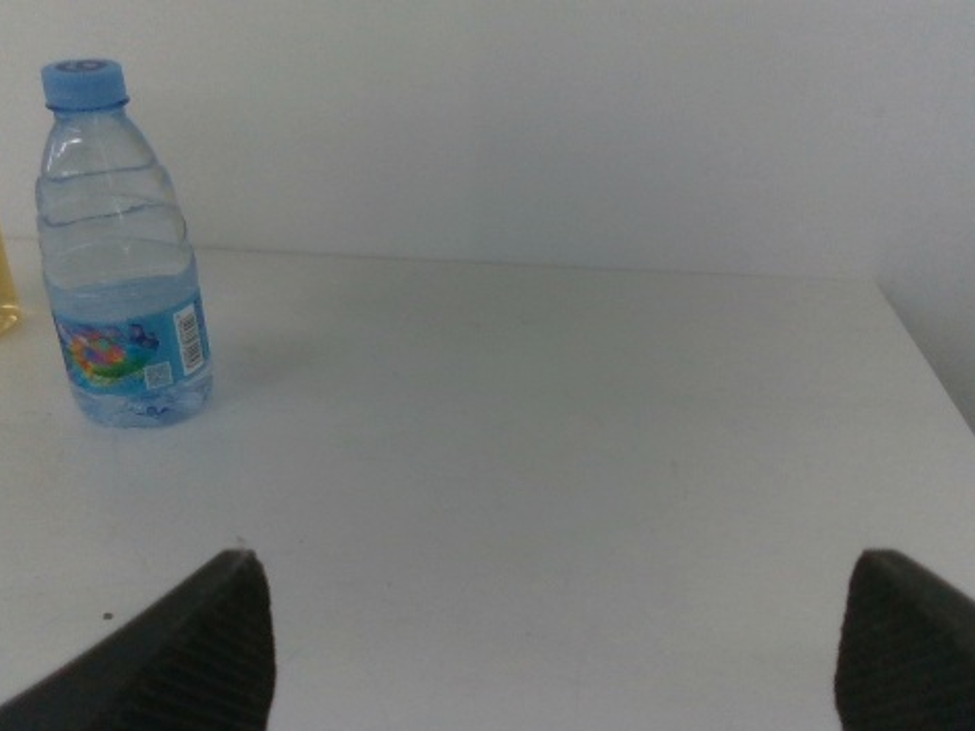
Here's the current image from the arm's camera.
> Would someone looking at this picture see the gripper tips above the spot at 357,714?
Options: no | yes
yes
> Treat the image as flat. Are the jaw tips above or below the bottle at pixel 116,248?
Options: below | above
below
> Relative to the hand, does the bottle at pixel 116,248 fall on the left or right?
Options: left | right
left
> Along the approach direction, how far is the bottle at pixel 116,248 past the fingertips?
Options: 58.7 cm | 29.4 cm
29.4 cm
